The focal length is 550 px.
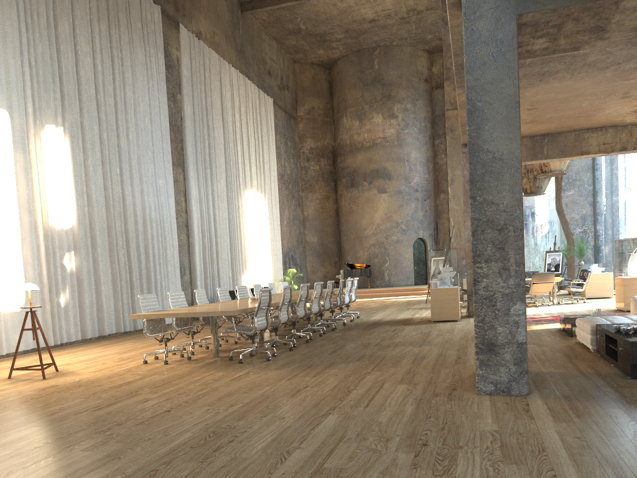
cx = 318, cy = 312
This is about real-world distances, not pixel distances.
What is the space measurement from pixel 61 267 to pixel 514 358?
369 inches

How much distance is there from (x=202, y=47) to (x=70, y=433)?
15.8 metres

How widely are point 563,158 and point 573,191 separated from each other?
6530mm

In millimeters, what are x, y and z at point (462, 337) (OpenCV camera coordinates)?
(2384, 398, 9050)

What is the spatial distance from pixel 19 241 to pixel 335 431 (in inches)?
332

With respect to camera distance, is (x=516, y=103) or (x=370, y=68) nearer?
(x=516, y=103)

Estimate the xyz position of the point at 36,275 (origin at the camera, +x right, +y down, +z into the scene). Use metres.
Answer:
(-5.37, -0.71, 10.41)

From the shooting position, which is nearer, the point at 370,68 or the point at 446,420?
the point at 446,420

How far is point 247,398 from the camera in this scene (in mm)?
5367

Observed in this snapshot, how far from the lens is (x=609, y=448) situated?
338 centimetres

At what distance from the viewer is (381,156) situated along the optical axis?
2586cm

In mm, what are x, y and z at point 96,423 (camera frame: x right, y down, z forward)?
(-1927, 958, 4737)

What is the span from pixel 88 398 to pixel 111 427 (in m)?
1.46

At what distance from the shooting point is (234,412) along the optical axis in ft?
15.9

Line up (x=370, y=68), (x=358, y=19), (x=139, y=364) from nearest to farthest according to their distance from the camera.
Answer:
(x=139, y=364), (x=358, y=19), (x=370, y=68)

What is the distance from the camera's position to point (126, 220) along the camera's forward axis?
13.1m

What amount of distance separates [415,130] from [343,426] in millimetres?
24194

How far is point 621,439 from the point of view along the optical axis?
354 centimetres

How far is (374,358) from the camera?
734 centimetres

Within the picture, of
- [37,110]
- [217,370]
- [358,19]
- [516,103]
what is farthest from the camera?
[358,19]

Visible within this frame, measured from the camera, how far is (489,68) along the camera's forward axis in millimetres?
4717

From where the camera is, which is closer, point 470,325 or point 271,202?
point 470,325

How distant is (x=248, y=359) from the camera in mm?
7946
